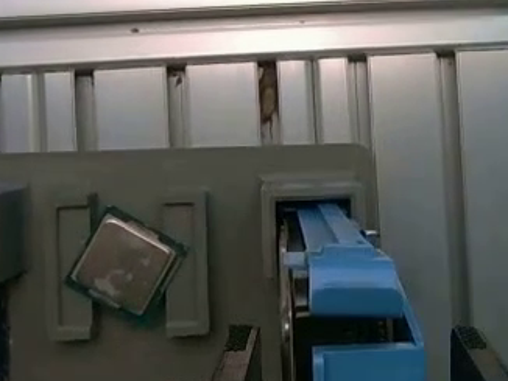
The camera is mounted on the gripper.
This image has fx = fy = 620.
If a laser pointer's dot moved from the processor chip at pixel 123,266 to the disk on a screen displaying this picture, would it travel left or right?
Right
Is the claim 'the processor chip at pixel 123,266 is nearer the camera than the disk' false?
Yes
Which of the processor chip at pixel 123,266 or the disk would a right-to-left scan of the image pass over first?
The disk
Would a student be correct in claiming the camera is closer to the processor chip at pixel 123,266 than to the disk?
No
